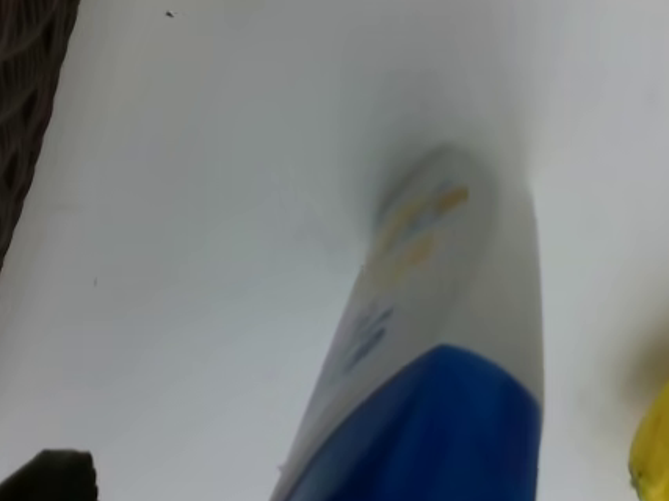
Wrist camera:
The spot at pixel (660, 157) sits 10.9 inches from the camera.
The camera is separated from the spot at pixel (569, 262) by 11.6 inches.
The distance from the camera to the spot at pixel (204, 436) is 13.6 inches.
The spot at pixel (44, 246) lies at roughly 12.9 inches from the camera.
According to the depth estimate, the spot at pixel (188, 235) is 12.4 inches from the camera.
